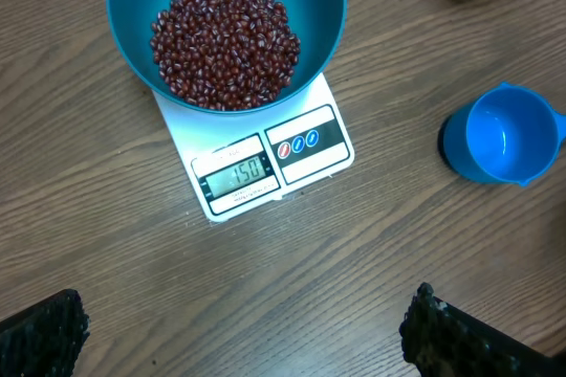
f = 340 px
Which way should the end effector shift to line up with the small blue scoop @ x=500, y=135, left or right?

right

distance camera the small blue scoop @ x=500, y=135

349 millimeters

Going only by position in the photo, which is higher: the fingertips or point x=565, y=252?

point x=565, y=252

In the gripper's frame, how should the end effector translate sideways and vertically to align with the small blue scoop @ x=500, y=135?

right: 258 millimeters and down: 31 millimeters

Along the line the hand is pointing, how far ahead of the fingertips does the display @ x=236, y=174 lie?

219 millimeters

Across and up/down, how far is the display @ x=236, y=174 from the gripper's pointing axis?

left: 14 millimeters and down: 54 millimeters

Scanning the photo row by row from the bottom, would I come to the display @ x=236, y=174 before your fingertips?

no

